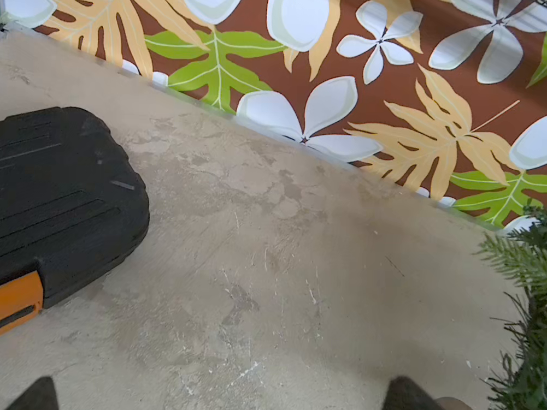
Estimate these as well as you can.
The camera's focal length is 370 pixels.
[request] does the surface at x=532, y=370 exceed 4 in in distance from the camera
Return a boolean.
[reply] True
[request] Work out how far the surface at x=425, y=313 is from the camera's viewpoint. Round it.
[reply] Approximately 0.46 m.
